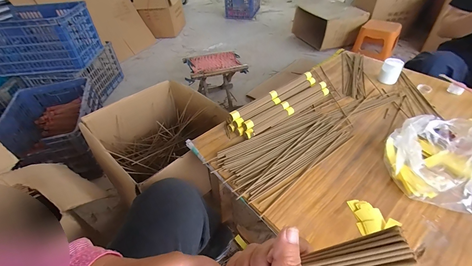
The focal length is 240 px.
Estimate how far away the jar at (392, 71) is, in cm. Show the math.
Edge pixels: (396, 58), (384, 84)
True size ≈ 9.3 cm
Apparent size = √((396 - 384)² + (84 - 58)²) = 29 px
Depth = focal length · true size / apparent size = 240 · 9.3 / 29 = 77.0 cm
